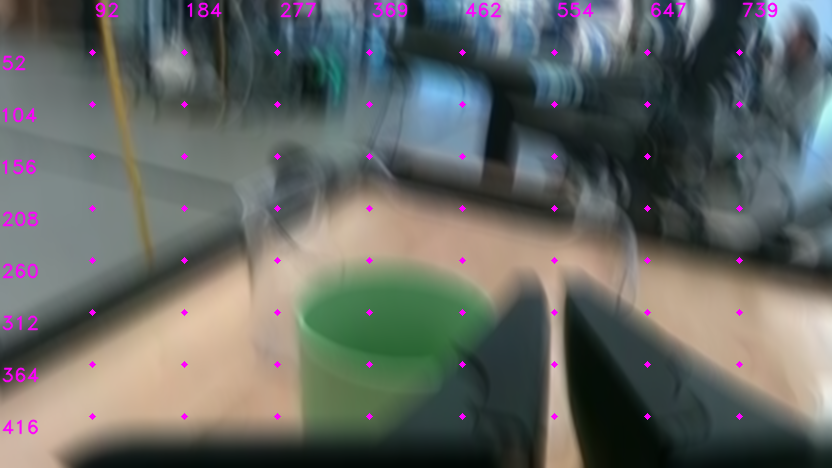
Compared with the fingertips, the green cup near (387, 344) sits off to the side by 2.4 in to the left.
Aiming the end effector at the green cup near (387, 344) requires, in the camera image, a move down.
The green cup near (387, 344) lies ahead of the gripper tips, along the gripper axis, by 5.9 in.
